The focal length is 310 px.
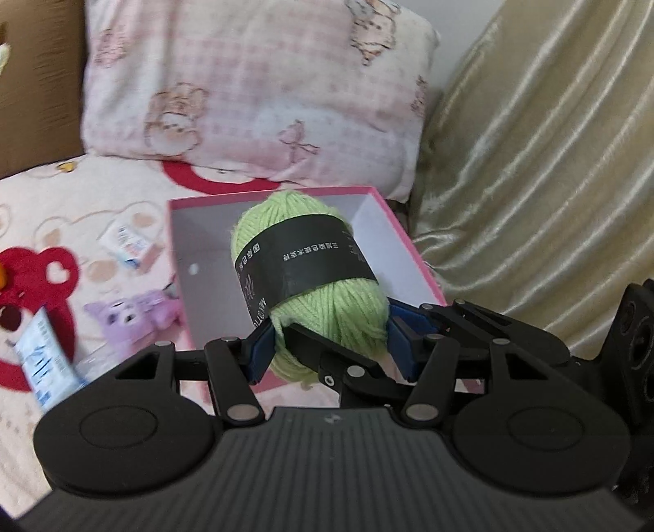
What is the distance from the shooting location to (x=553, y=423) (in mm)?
46

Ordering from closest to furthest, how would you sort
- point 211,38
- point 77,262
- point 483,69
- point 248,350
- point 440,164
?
point 248,350, point 77,262, point 211,38, point 483,69, point 440,164

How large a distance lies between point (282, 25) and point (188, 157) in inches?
10.37

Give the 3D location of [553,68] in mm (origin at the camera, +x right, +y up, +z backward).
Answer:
(531, 436, -477)

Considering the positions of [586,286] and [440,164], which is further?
[440,164]

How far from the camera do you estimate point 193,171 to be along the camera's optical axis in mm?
467

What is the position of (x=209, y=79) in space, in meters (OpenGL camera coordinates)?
(-0.187, 0.269, -0.393)

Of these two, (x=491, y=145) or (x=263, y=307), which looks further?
(x=491, y=145)

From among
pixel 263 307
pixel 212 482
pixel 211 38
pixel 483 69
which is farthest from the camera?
pixel 483 69

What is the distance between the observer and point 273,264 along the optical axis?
13.4cm

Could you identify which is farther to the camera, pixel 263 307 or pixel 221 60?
pixel 221 60

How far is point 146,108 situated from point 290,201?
0.404m

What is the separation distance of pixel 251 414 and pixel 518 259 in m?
0.702

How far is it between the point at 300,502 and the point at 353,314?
94 millimetres

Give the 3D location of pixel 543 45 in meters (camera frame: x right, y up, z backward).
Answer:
(0.508, 0.494, -0.465)

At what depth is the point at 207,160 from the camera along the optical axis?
1.556 ft

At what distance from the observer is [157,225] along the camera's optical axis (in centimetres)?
38.8

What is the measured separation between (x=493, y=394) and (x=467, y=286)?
733 mm

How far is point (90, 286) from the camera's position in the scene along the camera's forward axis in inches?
11.90

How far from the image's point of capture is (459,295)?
0.742 meters

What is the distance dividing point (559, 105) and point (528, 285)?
43.0 centimetres

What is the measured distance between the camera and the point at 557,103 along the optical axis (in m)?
0.503

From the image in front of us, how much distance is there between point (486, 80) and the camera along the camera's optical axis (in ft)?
2.088
